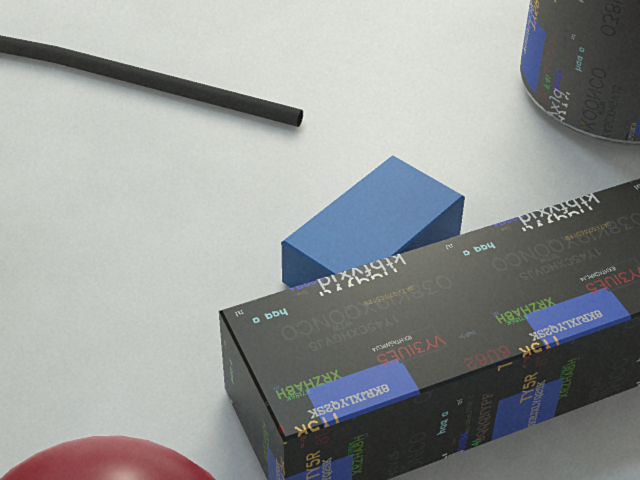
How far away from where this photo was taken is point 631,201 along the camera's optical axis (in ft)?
1.12

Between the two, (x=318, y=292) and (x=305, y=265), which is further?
(x=305, y=265)

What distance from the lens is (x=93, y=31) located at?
1.494ft

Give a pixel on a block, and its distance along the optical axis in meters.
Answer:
(373, 223), 0.357 meters

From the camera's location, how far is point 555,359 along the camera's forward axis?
0.31m

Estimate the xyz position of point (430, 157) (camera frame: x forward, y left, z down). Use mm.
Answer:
(406, -38, -28)

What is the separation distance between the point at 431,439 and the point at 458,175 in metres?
0.12

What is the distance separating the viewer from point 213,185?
39.6 cm

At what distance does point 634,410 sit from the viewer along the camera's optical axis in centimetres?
33.3

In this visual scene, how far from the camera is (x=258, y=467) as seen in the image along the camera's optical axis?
31.9 cm

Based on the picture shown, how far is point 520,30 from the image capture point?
18.03 inches

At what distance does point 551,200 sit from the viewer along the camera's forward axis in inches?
15.43

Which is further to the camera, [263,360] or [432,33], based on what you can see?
[432,33]

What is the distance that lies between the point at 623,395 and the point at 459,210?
75 mm

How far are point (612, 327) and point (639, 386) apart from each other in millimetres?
38

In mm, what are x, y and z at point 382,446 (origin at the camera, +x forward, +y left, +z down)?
(303, -16, 52)

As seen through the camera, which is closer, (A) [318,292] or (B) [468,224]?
(A) [318,292]

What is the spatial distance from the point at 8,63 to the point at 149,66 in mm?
52
